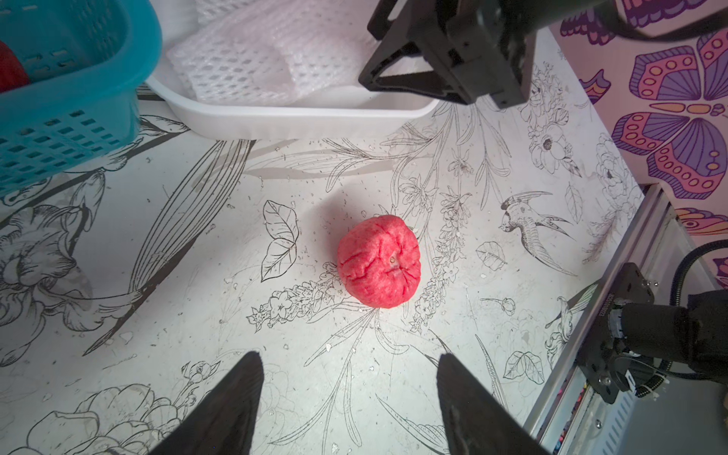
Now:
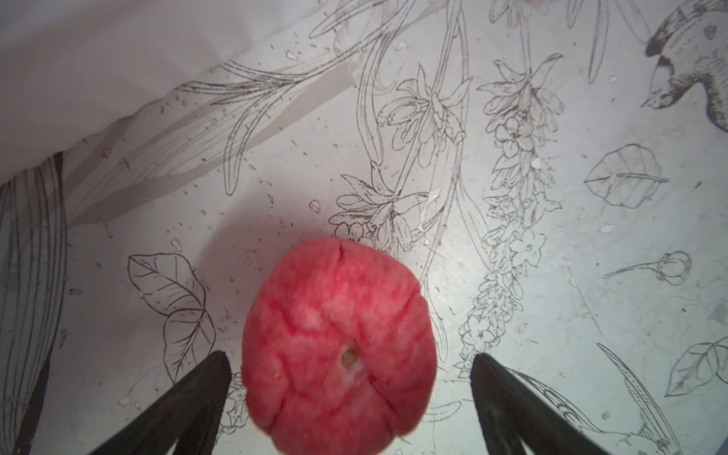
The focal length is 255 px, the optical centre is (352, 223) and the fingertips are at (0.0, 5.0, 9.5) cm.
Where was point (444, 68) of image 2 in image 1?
[428, 179]
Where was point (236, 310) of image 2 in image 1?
[311, 249]
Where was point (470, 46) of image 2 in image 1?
[439, 175]
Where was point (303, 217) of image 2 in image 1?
[357, 216]
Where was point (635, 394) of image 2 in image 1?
[490, 371]
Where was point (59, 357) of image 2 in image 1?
[202, 239]
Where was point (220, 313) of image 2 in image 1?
[302, 248]
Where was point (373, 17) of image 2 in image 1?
[405, 148]
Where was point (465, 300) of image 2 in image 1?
[420, 288]
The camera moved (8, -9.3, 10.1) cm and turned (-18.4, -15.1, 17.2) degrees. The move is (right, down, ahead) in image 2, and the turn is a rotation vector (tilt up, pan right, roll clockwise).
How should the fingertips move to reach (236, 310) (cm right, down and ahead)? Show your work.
Same point in image 1: (311, 249)
Lens distortion: small
Corrected for the turn = (311, 249) rotated by (18.4, 15.1, -17.2) degrees = (375, 168)
Disparity in y = 168 - 310 = -142 px
Pixels from centre = 168 - 223 = -55 px
Depth = (focal length × move down - pixels from centre × move ahead) / disparity = (255 × (-9.3) - (-55) × 10.1) / (-142) = (-2371.5 - (-555.5)) / (-142) = -1816 / (-142) = 12.8 cm
Right of the camera ≈ -5.7 cm
Down from the camera ≈ 4.1 cm
Offset = (right, down, depth) - fingertips = (-5.7, 4.1, 12.8) - (0.0, 5.0, 9.5) = (-5.7, -0.9, 3.3) cm
Between the fingers? no
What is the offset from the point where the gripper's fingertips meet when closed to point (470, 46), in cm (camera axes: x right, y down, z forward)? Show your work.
Same point in image 1: (439, 175)
Lens distortion: small
Corrected for the turn = (439, 175) rotated by (18.4, 15.1, -17.2) degrees = (505, 22)
Disparity in x = 505 - 470 = 35 px
Pixels from centre = 505 - 352 = 153 px
Depth = (focal length × move right - pixels from centre × move ahead) / disparity = (255 × 8 - 153 × 10.1) / 35 = (2040 - 1545.3) / 35 = 494.7 / 35 = 14.1 cm
Right of the camera ≈ 6.5 cm
Down from the camera ≈ -9.2 cm
Offset = (right, down, depth) - fingertips = (6.5, -9.2, 14.1) - (0.0, 5.0, 9.5) = (6.5, -14.2, 4.6) cm
Between the fingers? no
